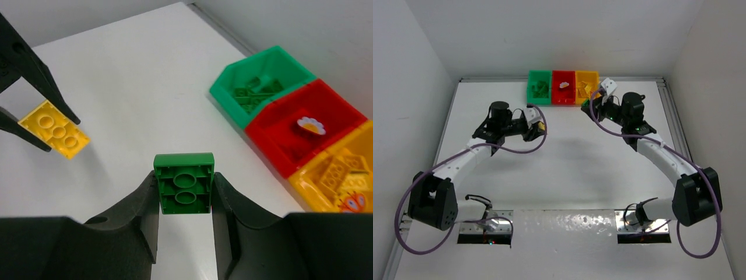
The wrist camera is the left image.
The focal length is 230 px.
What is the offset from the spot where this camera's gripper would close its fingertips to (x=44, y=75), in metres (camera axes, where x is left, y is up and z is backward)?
(0.129, 0.083, -0.056)

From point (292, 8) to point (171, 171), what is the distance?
562 millimetres

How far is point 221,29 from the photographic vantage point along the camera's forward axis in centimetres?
70.0

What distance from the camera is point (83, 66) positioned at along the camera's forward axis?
56.9cm

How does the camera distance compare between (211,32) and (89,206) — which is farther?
(211,32)

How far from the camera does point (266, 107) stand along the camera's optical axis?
1.361 feet

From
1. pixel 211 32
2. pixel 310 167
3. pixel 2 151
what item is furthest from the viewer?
pixel 211 32

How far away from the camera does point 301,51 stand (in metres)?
0.548

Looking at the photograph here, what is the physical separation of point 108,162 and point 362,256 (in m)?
0.439

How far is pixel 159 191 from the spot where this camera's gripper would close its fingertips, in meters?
0.025

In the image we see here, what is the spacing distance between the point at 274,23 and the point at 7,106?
25.89 inches

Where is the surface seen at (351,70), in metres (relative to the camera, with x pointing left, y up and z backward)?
(-0.335, 0.147, -0.470)

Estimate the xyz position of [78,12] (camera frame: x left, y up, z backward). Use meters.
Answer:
(0.335, 0.389, -0.684)

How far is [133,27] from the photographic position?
66.0 cm

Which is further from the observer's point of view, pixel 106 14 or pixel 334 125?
pixel 106 14

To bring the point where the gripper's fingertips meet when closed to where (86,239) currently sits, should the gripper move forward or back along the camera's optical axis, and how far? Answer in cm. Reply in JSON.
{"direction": "back", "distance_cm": 10.5}

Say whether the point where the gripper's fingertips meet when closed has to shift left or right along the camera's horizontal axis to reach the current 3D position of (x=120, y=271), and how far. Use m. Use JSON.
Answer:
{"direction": "left", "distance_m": 0.017}

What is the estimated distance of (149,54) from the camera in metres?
0.598

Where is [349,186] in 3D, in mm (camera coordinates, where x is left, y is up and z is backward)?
(-285, -79, -404)

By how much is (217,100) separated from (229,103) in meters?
0.036

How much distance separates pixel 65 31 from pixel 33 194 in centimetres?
54.3

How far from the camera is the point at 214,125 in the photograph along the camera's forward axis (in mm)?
485

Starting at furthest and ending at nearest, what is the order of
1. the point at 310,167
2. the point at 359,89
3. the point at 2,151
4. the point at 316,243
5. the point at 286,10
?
the point at 286,10 > the point at 359,89 > the point at 2,151 > the point at 310,167 > the point at 316,243

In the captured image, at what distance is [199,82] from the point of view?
551 millimetres

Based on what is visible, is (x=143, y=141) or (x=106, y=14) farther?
(x=106, y=14)

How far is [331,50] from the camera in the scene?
1.593 ft

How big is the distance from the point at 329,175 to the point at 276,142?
0.111 m
